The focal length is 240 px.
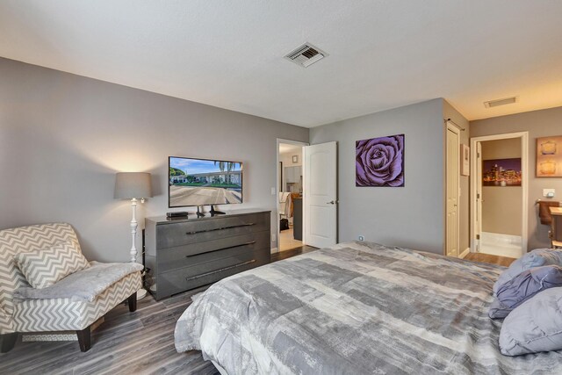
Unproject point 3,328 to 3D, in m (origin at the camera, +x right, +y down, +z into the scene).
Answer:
(-2.09, 1.07, 1.81)

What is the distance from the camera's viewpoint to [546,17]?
5.63 feet

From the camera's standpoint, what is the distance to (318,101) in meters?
3.42

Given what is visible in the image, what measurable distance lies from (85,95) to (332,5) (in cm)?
270

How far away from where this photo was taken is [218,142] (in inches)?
145

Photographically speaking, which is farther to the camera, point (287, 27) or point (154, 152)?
point (154, 152)

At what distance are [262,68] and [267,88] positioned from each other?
506 mm

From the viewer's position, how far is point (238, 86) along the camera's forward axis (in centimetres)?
291

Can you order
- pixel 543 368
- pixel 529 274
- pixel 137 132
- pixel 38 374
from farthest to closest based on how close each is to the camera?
pixel 137 132
pixel 38 374
pixel 529 274
pixel 543 368

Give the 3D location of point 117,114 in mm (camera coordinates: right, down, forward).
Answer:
(-1931, -860, 2828)

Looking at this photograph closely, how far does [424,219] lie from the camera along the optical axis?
3.42m

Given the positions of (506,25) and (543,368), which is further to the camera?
(506,25)

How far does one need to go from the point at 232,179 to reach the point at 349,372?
3.13 metres

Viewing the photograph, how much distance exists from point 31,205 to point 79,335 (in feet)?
4.65

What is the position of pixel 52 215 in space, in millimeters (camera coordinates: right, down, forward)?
(-2331, 286, 2443)

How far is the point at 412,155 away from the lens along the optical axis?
354 cm

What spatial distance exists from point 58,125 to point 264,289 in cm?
273

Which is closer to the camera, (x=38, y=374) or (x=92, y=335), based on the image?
(x=38, y=374)

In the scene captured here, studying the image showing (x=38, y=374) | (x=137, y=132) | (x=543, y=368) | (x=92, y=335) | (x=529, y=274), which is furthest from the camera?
(x=137, y=132)

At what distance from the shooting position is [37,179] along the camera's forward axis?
7.78 ft

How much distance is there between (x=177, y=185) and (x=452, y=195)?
13.1ft

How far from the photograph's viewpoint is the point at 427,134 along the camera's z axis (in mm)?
3377

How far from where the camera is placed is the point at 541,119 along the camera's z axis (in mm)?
3732
